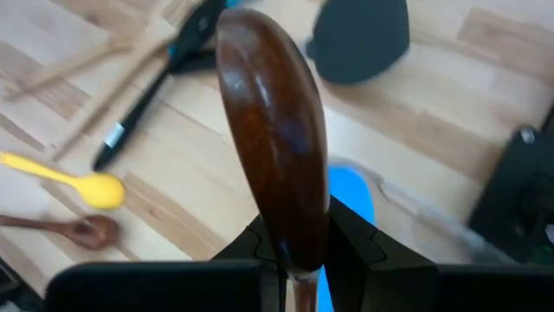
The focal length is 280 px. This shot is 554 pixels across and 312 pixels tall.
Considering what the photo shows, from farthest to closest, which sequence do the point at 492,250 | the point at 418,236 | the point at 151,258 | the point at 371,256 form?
the point at 151,258, the point at 418,236, the point at 492,250, the point at 371,256

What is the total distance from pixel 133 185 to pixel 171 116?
9.6cm

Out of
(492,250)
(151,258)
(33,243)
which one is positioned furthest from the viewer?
(33,243)

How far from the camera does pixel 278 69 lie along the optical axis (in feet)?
0.192

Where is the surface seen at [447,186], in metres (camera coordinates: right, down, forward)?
(0.168, 0.029, 0.276)

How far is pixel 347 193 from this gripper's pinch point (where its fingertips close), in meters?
0.097

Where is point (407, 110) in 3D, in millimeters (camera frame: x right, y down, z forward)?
(138, -50, 298)

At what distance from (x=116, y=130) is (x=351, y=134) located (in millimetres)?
277

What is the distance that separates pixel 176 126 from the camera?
13.63 inches

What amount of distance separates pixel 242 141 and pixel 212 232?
274 mm

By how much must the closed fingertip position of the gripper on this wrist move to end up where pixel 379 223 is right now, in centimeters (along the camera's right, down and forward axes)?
(9.2, 4.8, 17.2)

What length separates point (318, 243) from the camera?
2.76 inches

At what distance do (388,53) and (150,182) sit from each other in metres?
0.296

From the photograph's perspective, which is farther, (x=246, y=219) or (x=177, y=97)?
(x=177, y=97)

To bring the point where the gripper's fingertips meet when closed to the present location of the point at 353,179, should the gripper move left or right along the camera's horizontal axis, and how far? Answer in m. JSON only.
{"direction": "right", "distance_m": 0.043}

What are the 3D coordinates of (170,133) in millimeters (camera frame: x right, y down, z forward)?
(-131, -30, 346)

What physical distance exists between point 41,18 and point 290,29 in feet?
1.273

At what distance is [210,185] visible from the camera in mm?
324

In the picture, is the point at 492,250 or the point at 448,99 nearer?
the point at 492,250

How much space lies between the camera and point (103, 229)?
322 mm

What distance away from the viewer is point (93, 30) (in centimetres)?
40.1

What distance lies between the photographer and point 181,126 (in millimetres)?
345

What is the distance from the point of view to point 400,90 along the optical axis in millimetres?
303

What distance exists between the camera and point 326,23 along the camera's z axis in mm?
313

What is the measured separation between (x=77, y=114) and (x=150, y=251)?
8.33 inches

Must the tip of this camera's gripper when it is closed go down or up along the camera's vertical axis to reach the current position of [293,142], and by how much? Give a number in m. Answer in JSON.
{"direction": "up", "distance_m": 0.022}

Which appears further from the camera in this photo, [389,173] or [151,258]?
[151,258]
